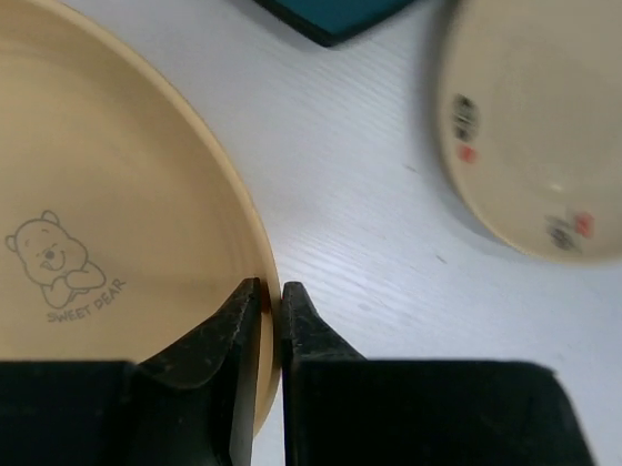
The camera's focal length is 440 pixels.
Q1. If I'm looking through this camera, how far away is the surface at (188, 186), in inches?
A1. 6.0 in

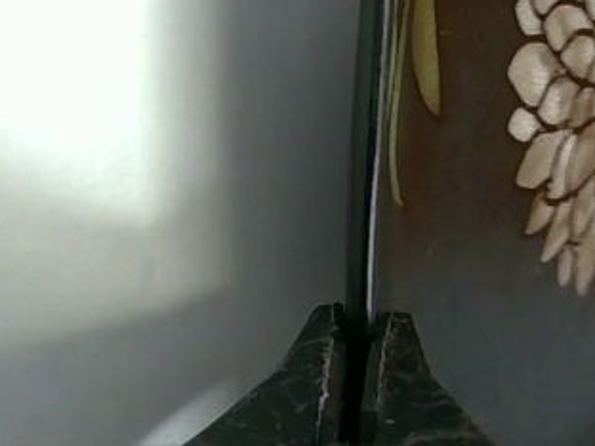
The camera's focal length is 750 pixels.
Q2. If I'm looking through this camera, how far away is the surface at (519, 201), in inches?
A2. 6.9 in

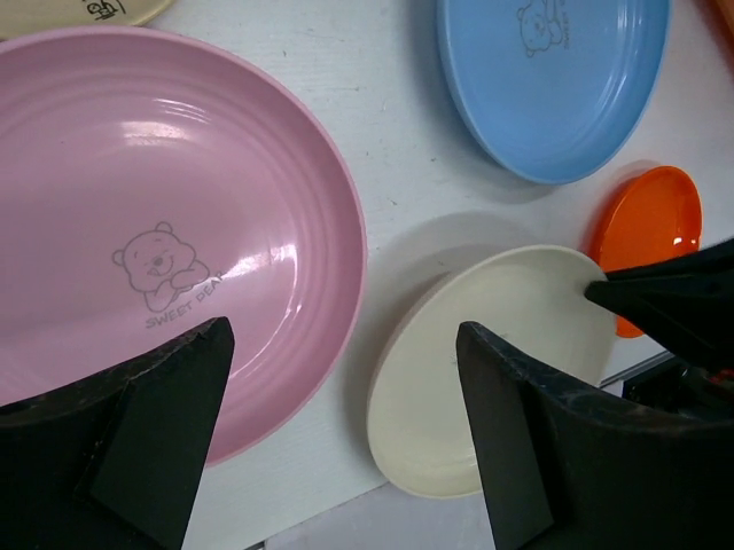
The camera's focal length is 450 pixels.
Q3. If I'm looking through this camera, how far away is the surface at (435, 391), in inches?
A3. 12.7 in

